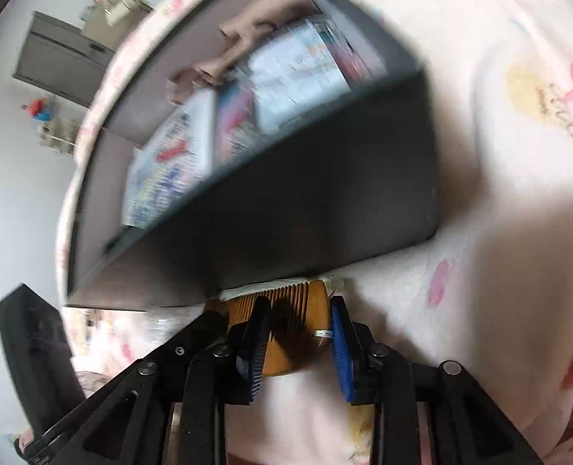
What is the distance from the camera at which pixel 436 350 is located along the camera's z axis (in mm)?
85

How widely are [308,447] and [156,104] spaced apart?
0.336 metres

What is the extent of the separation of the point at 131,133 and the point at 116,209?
10.3cm

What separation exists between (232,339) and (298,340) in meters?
0.039

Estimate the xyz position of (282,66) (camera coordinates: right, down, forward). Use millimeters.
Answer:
(-3, -83, 105)

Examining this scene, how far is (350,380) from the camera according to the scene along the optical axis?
0.215 feet

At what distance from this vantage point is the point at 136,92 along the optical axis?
20.8 centimetres

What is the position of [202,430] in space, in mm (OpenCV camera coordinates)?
(-21, 47, 44)

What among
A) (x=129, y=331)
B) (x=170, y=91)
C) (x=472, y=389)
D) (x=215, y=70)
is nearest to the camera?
(x=472, y=389)

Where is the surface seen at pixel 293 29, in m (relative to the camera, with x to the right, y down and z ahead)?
(0.002, -0.118, 0.109)

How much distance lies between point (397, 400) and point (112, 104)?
1.131ft

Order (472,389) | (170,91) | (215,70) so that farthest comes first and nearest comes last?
(170,91) → (215,70) → (472,389)

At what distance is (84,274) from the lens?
19.2cm

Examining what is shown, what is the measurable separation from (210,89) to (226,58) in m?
0.028

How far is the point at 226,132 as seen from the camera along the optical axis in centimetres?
12.8

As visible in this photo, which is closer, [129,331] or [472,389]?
[472,389]

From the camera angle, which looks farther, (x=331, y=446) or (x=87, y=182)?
(x=87, y=182)

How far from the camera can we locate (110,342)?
273mm

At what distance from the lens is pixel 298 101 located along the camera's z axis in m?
0.093

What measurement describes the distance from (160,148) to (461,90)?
22.3 cm

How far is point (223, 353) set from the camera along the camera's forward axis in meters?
0.075

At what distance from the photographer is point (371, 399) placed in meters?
0.060
